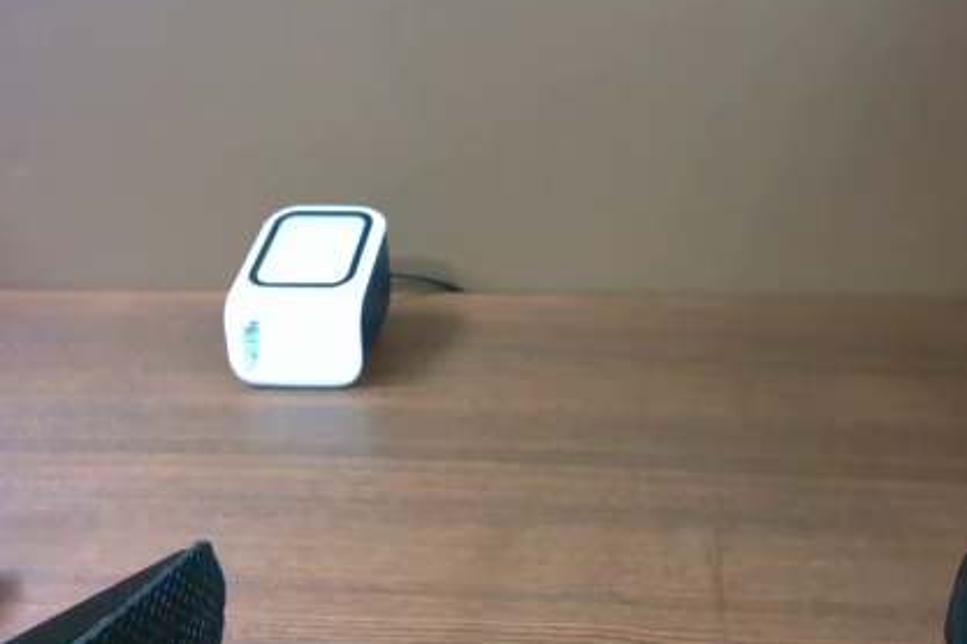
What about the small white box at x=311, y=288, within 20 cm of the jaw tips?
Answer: No.
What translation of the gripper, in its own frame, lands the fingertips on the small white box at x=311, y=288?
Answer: Left: 18.1 cm; down: 11.7 cm; forward: 37.8 cm.
